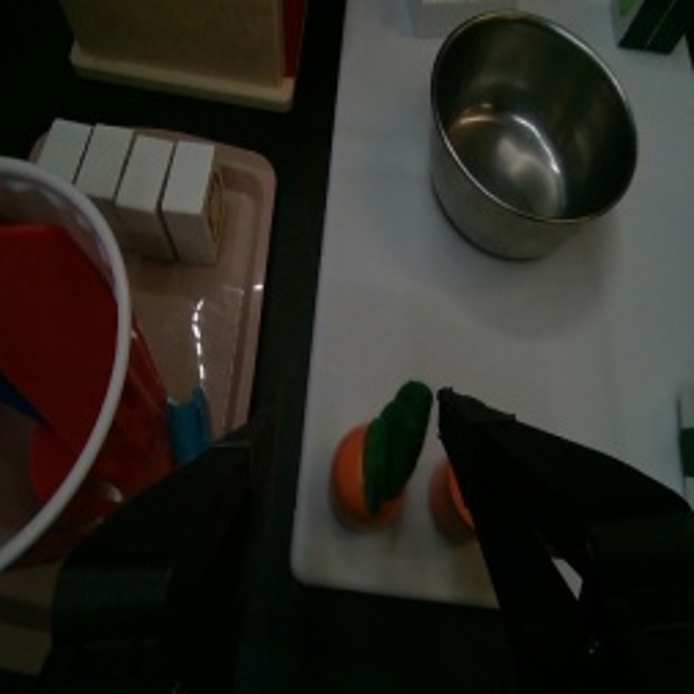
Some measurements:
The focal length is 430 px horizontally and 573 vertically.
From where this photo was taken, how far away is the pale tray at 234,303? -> about 0.248 m
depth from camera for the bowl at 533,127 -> about 0.295 m
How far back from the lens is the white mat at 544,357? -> about 0.253 m
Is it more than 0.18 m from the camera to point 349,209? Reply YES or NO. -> YES
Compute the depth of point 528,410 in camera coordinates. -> about 0.243 m
